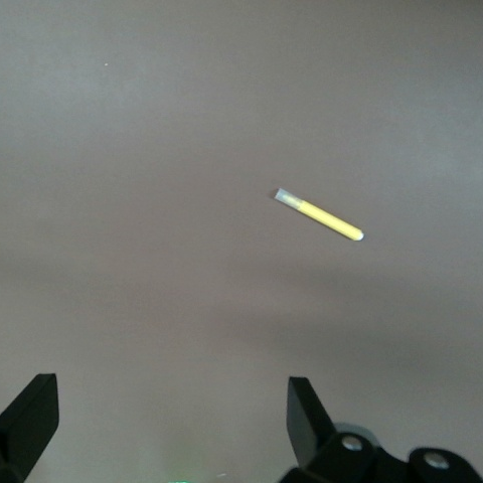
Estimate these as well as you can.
[request] how should the end effector move to reach the yellow pen at pixel (320, 213), relative to itself
[reply] 174 millimeters right; 57 millimeters up; 373 millimeters forward
